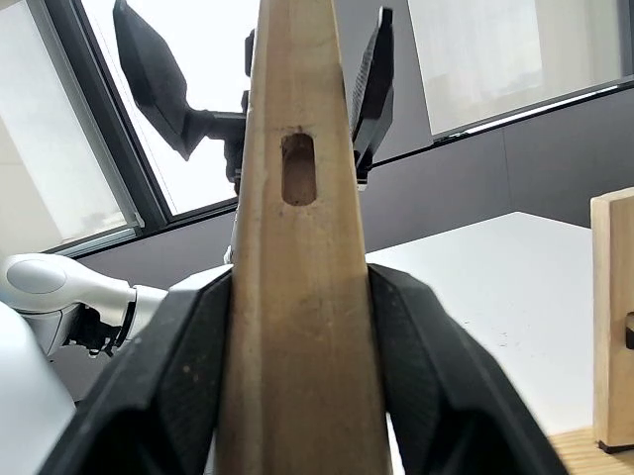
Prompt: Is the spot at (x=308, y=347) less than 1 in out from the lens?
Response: no

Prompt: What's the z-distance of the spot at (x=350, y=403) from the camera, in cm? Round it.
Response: Somewhere near 7 cm.

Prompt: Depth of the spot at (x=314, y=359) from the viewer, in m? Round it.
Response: I'd estimate 0.08 m.

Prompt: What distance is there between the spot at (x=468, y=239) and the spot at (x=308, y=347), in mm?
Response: About 848 mm.

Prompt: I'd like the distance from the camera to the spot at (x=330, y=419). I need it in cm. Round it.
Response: 7 cm from the camera.

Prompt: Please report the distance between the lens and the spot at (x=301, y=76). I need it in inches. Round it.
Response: I'd estimate 5 in.

